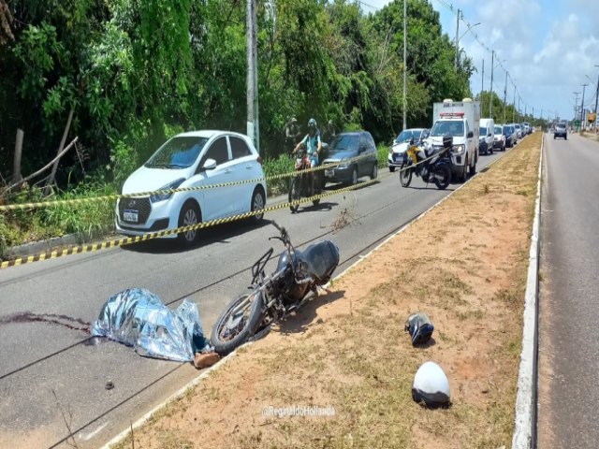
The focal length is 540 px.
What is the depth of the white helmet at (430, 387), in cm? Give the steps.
Endpoints: (431, 361), (431, 407)
Real span: about 32.5 cm
Span in pixels = 407 - 361 = 46 px
Distance = focal length * real span / span in pixels = 540 * 32.5 / 46 = 381.5 cm
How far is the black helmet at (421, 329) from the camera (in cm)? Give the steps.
Endpoints: (419, 312), (419, 346)
Real span: about 30.6 cm
Span in pixels = 346 - 312 = 34 px
Distance = focal length * real span / span in pixels = 540 * 30.6 / 34 = 486.0 cm
